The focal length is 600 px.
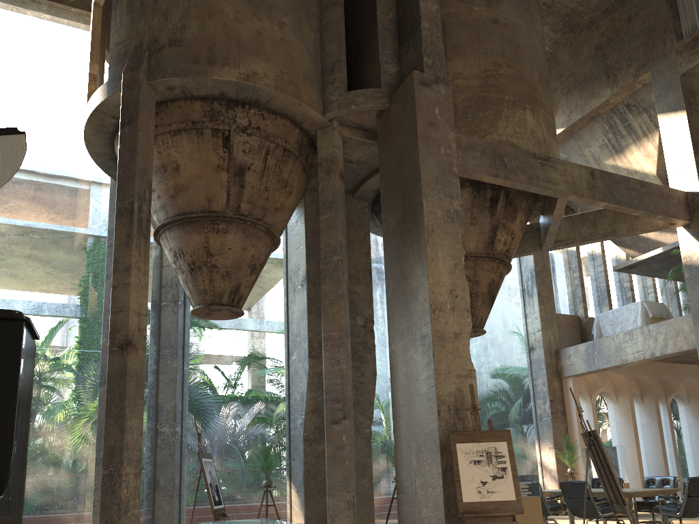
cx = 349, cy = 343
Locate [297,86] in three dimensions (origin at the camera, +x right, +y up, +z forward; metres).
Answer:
(-0.75, 3.67, 8.59)

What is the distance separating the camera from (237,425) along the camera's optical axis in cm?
4316

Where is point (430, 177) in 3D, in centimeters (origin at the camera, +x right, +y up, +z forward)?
(107, 219, 792)

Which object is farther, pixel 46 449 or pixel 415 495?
pixel 46 449

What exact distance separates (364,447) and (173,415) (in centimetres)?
362

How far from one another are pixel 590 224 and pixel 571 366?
3.82m

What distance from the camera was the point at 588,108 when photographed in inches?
563

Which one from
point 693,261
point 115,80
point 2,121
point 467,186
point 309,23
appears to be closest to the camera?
point 115,80

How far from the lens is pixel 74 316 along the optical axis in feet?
138

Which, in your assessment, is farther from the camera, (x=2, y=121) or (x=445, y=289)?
(x=2, y=121)

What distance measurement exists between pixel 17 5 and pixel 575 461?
1613 inches

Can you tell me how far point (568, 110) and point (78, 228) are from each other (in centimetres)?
3821

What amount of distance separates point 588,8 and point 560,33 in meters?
0.89

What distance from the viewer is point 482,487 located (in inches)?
260

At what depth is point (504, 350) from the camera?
59019mm

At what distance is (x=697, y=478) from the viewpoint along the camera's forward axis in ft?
28.4

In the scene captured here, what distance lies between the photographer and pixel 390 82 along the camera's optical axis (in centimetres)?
884

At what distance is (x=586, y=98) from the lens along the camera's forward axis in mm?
14388

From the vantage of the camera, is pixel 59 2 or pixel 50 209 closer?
pixel 59 2

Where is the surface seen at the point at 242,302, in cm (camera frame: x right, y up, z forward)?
(-167, 63, 939)

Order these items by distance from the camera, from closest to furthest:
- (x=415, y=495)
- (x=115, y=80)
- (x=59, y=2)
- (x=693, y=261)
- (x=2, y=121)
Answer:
(x=415, y=495) → (x=115, y=80) → (x=693, y=261) → (x=59, y=2) → (x=2, y=121)

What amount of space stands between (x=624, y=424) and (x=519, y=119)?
9159 millimetres

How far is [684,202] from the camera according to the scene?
1178cm
